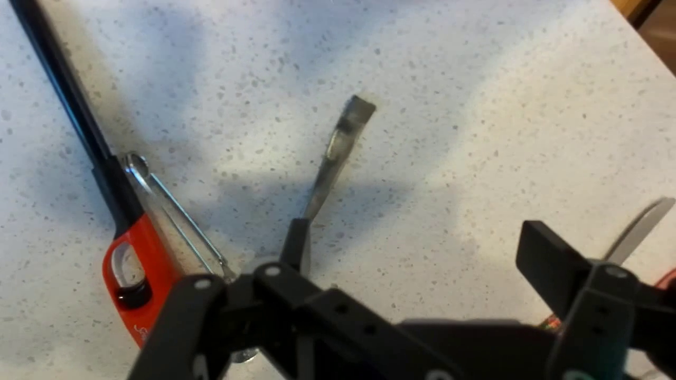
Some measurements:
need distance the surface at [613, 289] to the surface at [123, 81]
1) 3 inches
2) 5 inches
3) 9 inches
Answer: 3
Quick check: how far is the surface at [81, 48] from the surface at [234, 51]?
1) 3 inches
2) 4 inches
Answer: 1
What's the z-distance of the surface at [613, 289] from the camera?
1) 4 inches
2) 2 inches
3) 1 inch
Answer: 1
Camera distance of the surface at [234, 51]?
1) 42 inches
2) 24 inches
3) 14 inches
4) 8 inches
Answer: 4
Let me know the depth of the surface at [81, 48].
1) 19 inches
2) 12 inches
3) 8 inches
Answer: 3
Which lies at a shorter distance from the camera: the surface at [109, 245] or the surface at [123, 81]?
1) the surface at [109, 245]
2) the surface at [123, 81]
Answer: 2
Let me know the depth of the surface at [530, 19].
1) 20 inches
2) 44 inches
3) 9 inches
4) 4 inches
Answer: 3
